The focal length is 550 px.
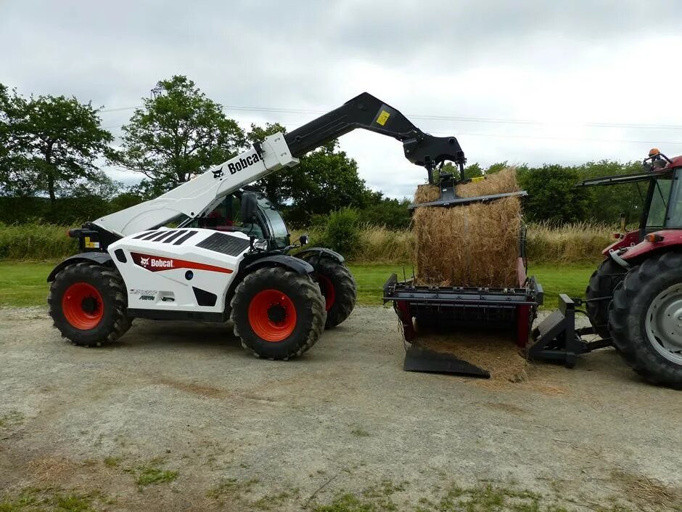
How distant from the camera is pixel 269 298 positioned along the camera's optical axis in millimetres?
6074

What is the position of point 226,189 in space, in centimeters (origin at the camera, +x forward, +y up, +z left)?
(696, 84, 146)

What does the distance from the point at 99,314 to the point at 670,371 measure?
6.14 meters

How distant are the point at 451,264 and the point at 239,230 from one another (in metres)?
2.91

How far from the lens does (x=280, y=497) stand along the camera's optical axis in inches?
120

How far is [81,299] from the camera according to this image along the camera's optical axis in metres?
6.66

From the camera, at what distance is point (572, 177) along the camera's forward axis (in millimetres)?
27062

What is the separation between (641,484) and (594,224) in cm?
1710

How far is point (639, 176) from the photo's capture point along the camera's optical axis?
5801 millimetres

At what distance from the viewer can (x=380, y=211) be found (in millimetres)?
24250

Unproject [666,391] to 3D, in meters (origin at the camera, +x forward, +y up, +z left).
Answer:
(4.91, -1.21, -2.92)

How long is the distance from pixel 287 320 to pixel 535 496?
3.54 m

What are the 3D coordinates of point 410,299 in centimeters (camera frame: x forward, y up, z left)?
(526, -42, -67)

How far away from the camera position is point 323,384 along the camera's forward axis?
5129 millimetres

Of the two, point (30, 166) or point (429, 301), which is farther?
point (30, 166)

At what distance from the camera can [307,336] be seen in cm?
589

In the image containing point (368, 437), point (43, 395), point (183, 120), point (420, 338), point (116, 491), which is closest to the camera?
point (116, 491)

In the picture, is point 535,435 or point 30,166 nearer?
point 535,435

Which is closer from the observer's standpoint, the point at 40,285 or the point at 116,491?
the point at 116,491

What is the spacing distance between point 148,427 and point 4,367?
105 inches

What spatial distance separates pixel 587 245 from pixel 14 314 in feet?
51.5

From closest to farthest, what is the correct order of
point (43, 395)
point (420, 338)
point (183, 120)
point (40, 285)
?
1. point (43, 395)
2. point (420, 338)
3. point (40, 285)
4. point (183, 120)

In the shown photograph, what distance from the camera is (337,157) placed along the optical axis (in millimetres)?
33906
